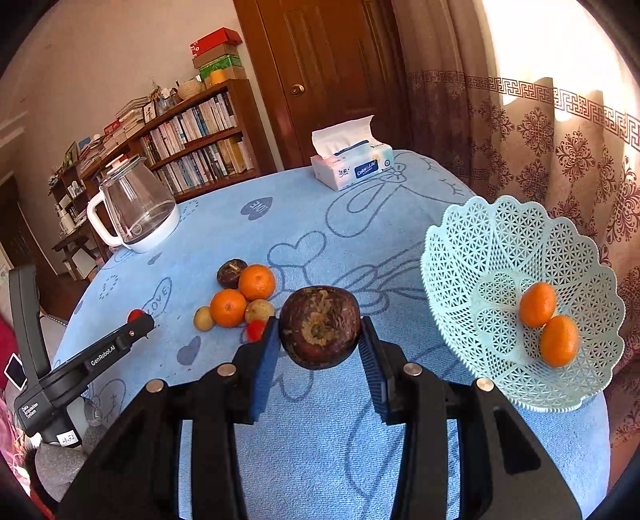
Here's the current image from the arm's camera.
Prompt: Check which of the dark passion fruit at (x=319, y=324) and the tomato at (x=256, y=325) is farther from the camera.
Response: The tomato lies farther out.

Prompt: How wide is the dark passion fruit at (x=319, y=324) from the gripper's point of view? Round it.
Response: It measures about 4 cm.

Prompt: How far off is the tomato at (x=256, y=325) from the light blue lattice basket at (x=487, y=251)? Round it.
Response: roughly 24 cm

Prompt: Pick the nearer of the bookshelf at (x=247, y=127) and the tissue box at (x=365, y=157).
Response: Should be the tissue box.

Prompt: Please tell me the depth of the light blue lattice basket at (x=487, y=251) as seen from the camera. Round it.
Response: The depth is 21 cm.

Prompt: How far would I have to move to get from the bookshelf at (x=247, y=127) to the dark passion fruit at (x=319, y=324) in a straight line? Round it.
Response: Roughly 128 cm in a straight line.

